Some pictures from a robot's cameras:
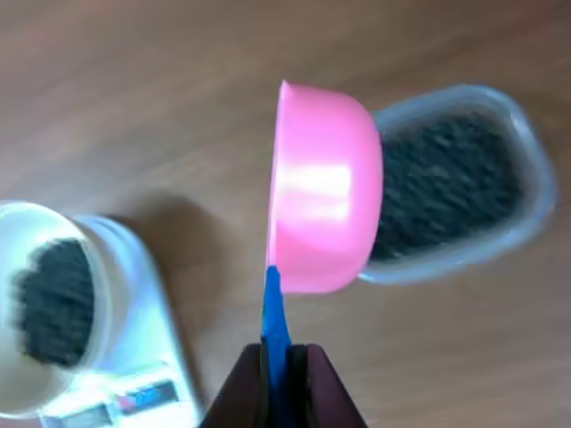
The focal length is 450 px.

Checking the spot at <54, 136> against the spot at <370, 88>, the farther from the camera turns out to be the spot at <54, 136>.
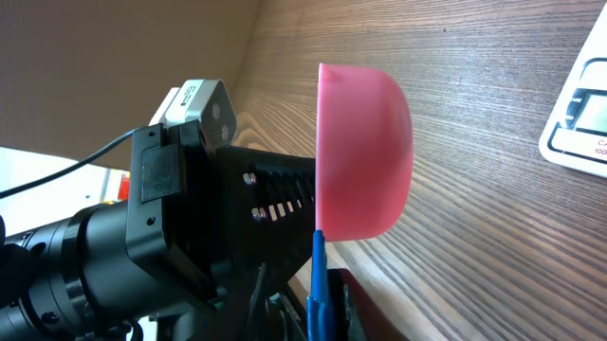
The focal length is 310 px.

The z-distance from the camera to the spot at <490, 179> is 9.1 inches.
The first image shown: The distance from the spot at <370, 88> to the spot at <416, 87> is 1.6 inches.
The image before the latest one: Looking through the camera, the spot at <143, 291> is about 16.1 inches away.
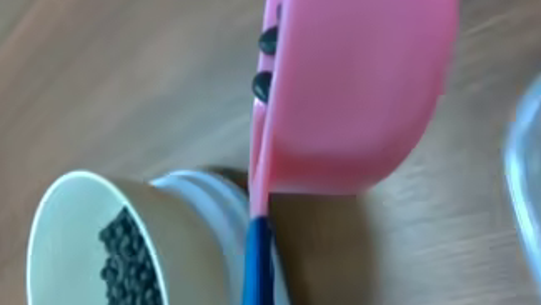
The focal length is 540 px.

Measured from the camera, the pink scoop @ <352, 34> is 3.8 inches away.
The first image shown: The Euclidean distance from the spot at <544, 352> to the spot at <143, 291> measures 13.4 inches.
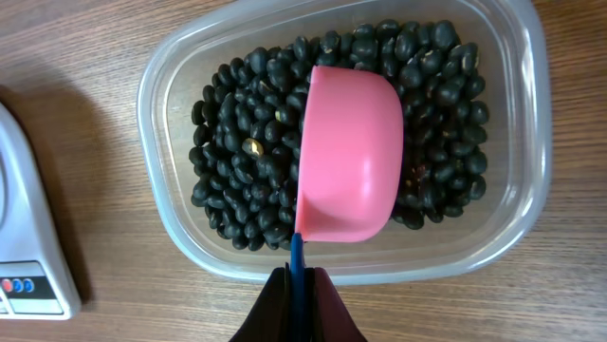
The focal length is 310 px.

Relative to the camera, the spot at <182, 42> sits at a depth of 7.9 inches.
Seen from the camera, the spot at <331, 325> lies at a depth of 2.4 inches.
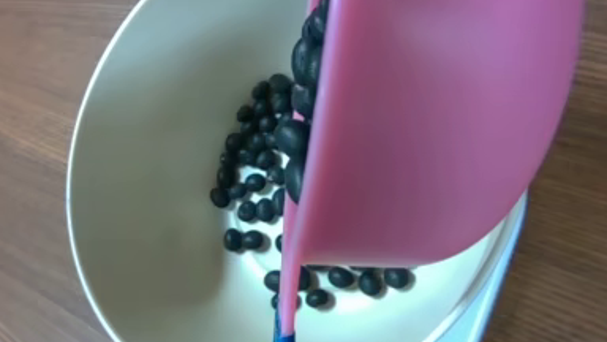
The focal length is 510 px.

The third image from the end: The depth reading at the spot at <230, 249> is 12.9 inches.
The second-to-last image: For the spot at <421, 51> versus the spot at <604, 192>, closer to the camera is the spot at <421, 51>.
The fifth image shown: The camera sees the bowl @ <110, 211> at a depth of 8.2 inches.
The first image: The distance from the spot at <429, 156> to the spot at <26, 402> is 14.9 inches.
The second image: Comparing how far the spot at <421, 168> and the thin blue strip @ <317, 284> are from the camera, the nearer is the thin blue strip @ <317, 284>.
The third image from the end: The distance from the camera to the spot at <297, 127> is 4.0 inches.
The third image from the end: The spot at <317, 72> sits 3.8 inches from the camera.
